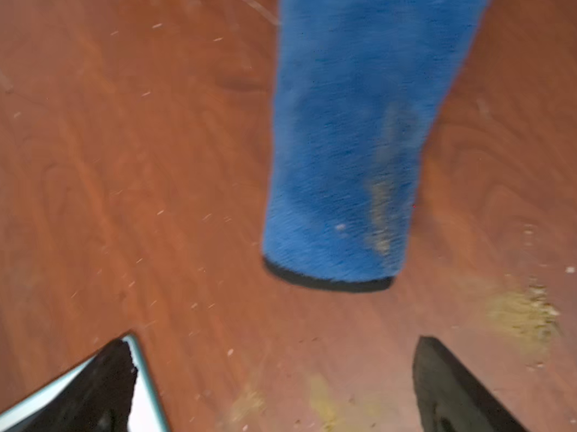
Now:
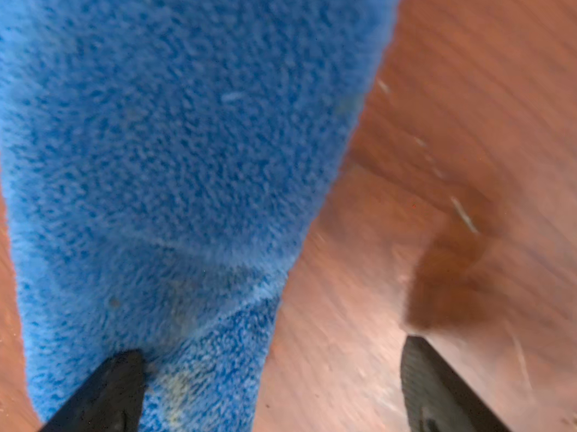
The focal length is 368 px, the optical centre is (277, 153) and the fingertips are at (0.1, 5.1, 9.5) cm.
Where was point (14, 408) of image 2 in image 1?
[117, 245]
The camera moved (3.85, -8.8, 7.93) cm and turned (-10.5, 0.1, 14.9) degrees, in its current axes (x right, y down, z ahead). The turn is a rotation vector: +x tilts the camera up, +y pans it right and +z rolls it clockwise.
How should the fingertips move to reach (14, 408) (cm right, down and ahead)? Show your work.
Same point in image 1: (117, 245)
Lens distortion: small
Without the rotation = (117, 245) rotated by (10.5, -0.1, -14.9) degrees = (142, 213)
Parallax in y = 213 − 408 = -195 px
Pixels from centre = 213 − 153 = 60 px
Depth = (focal length × move down − pixels from centre × move ahead) / parallax = (368 × (-8.8) − 60 × 7.93) / (-195) = (-3238.4 − 475.8) / (-195) = -3714.2 / (-195) = 19.0 cm
Right of the camera ≈ -13.5 cm
Down from the camera ≈ 12.3 cm
Offset = (right, down, depth) − fingertips = (-13.5, 12.3, 19.0) − (0.1, 5.1, 9.5) = (-13.6, 7.2, 9.5) cm
If I closed now, would that point be between the fingertips? no
